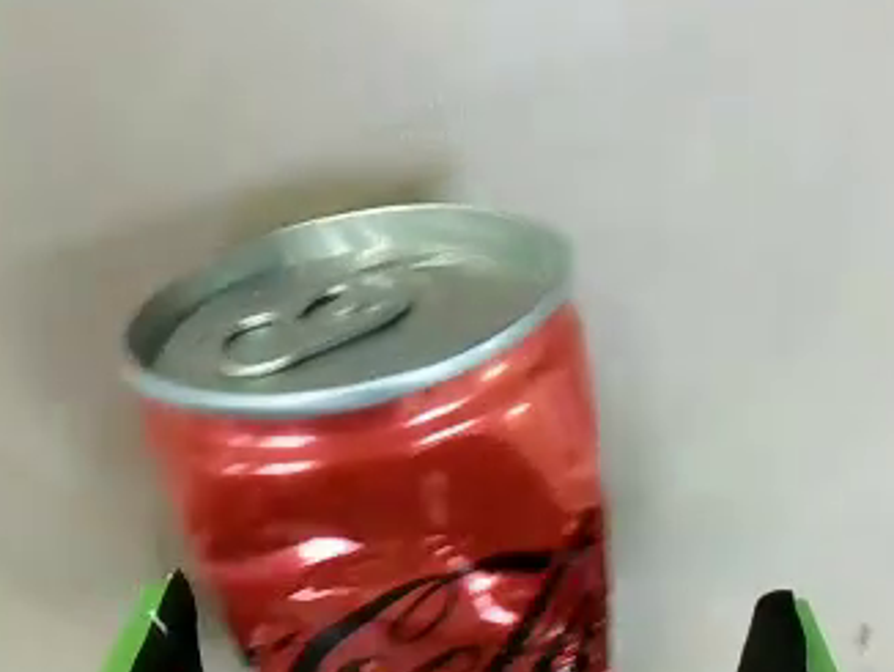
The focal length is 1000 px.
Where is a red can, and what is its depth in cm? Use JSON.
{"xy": [363, 388], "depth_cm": 10.7}
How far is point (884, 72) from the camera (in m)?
0.15
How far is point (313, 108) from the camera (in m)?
0.13
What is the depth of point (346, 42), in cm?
12.8
